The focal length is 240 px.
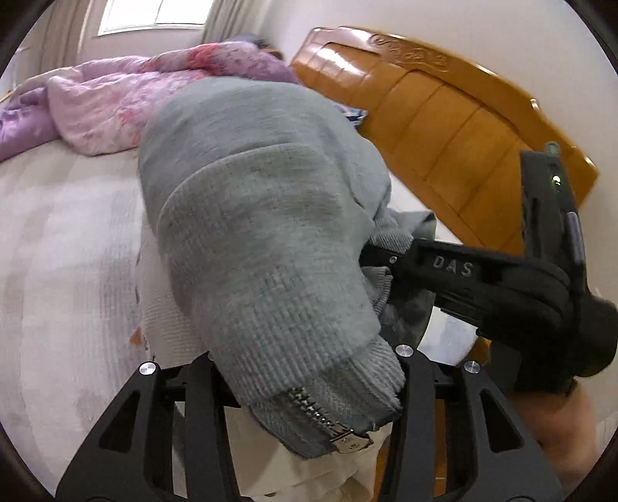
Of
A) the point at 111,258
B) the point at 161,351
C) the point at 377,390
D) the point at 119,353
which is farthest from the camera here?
the point at 111,258

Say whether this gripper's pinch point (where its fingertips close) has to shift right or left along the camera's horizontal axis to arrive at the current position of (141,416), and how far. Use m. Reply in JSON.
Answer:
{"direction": "left", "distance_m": 0.047}

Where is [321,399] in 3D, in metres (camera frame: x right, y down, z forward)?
(0.004, 0.042, 0.059)

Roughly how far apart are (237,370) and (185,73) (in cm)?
86.0

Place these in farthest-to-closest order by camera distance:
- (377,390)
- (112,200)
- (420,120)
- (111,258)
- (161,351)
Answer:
(420,120) → (112,200) → (111,258) → (161,351) → (377,390)

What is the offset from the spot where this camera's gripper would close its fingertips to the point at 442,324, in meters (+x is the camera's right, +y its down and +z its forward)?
(0.266, 0.105, 0.265)

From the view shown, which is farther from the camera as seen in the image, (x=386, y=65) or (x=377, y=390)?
(x=386, y=65)

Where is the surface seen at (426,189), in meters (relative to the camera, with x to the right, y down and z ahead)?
(0.413, -0.218, 0.719)

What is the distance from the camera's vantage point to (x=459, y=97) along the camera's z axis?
1.865 ft

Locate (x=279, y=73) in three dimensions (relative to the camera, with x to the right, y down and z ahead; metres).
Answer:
(-0.091, -0.615, 0.641)

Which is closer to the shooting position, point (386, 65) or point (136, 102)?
point (136, 102)

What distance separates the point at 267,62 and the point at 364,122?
1.667ft

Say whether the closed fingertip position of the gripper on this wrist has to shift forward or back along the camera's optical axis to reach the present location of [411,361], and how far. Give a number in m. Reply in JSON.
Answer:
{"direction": "back", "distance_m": 0.057}

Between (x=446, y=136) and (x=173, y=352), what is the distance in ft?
2.924

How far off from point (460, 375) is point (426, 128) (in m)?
0.887

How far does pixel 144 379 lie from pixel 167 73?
88.3cm

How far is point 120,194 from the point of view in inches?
13.77

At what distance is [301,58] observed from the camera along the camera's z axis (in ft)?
4.180

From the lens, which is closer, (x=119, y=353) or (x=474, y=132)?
(x=119, y=353)

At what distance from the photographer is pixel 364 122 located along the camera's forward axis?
3.027 feet

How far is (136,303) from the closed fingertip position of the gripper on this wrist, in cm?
24.8

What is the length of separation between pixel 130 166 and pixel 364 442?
615 millimetres

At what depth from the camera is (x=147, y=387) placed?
0.183ft

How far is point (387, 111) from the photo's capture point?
819mm

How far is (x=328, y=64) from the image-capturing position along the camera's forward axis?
1.082 meters

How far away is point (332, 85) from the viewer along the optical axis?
1.063m

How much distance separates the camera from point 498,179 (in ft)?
1.698
